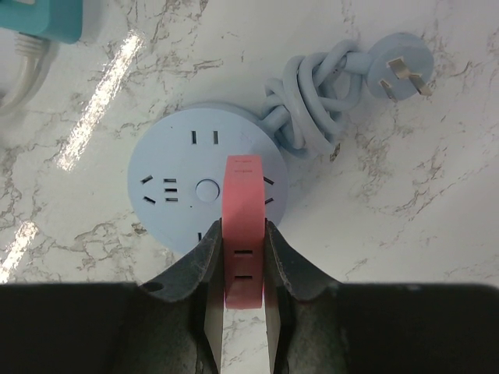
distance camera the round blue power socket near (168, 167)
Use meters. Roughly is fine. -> around 0.18 meters
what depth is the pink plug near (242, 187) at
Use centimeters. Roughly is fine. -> around 12 centimeters
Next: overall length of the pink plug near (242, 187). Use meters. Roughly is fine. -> around 0.07 meters
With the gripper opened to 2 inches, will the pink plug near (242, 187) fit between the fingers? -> yes
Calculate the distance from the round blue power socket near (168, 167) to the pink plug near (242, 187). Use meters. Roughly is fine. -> around 0.08 meters
